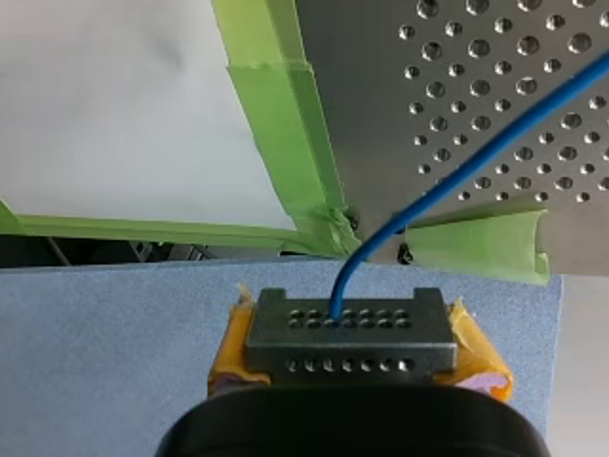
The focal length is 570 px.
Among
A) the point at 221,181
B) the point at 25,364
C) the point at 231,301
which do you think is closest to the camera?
the point at 221,181

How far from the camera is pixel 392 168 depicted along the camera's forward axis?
31.8cm

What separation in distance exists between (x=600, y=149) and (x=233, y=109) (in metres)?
0.190

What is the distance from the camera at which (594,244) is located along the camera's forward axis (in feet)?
1.051

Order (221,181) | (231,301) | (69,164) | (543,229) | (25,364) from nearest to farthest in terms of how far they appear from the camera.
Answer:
(543,229), (221,181), (69,164), (231,301), (25,364)

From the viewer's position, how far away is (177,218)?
418 mm

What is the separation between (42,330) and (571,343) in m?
0.539

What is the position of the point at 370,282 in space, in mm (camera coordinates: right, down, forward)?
(48, 39, 411)

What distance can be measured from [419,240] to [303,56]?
0.137 m

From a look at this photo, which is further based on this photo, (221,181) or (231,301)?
(231,301)

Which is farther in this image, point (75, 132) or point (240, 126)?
point (75, 132)

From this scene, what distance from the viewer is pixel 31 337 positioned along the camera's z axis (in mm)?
501

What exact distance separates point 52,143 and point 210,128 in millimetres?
127

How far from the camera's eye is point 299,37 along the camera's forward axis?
27.1 centimetres

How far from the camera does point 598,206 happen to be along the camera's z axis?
0.298 metres

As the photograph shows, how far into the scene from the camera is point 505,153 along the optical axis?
28.9 centimetres

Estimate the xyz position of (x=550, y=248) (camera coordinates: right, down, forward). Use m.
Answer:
(0.146, 0.012, 0.332)

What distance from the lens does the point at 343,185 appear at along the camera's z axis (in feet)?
1.116

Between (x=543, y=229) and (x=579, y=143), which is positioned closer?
(x=579, y=143)

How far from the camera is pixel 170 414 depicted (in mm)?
534

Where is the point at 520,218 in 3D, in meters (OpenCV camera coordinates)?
(0.121, -0.006, 0.315)

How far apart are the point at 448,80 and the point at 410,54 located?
2.2 cm

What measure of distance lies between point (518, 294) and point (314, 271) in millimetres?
146
